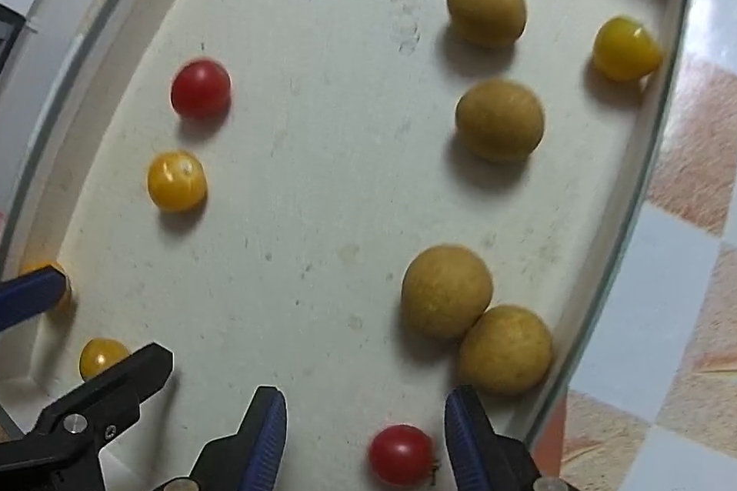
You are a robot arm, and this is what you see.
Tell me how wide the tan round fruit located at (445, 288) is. 2.4 centimeters
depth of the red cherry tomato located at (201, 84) 15.4 centimeters
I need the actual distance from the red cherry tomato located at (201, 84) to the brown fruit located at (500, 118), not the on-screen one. 10.4 centimeters
